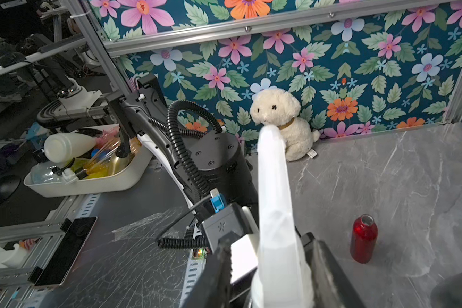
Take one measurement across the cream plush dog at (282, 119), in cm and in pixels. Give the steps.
True size ≈ 22.5 cm
Edge pixels: (260, 92), (308, 150)
Size in pixels = sqrt((308 - 260)^2 + (150 - 92)^2) = 75 px
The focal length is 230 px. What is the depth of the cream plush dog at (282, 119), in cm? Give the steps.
Depth = focal length * true size / size in pixels = 230 * 22.5 / 75 = 69.0 cm
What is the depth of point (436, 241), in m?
0.524
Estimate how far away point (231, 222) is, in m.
0.181
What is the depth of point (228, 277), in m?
0.092
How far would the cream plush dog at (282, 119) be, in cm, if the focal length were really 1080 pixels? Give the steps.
Depth = focal length * true size / size in pixels = 1080 * 22.5 / 75 = 324.0 cm
